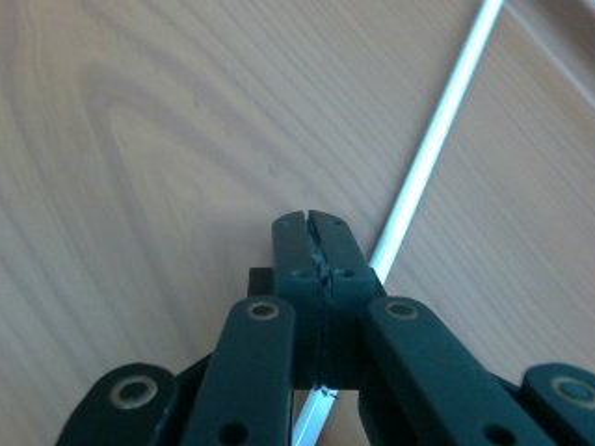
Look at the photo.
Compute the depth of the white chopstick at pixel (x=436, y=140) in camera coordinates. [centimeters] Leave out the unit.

12.2

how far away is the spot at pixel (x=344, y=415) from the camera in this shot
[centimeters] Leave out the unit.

9.4

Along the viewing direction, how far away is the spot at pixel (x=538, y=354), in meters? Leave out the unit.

0.116

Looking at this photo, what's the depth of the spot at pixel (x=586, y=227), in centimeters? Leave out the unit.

12.1

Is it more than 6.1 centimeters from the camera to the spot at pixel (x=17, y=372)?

Yes.

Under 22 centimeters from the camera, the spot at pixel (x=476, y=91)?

Yes.

